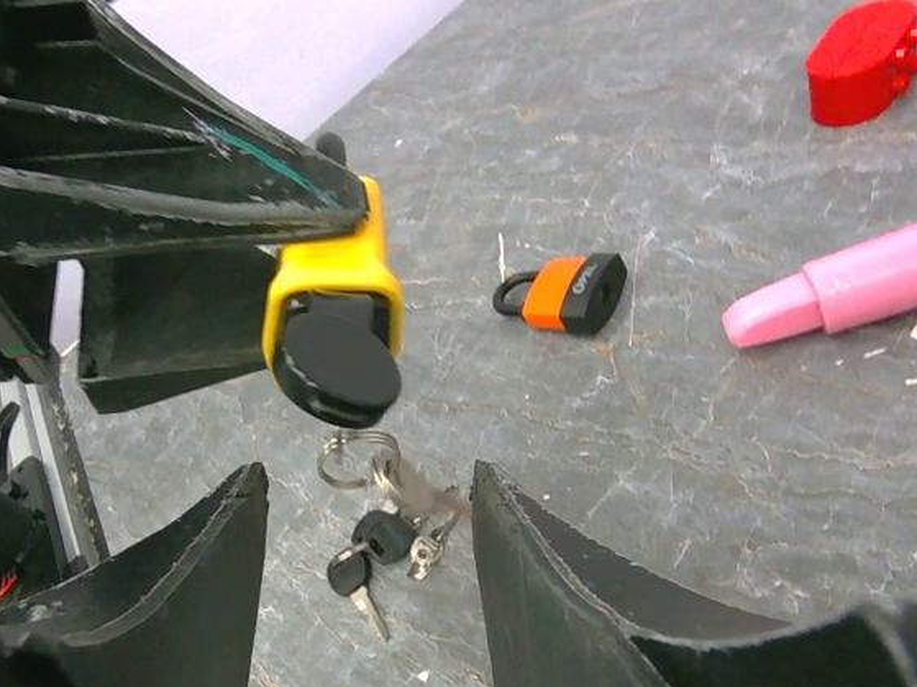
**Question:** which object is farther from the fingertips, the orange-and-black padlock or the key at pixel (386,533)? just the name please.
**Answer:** orange-and-black padlock

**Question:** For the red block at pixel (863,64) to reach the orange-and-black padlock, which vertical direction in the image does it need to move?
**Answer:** down

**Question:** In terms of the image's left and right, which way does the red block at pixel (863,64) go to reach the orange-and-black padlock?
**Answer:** left

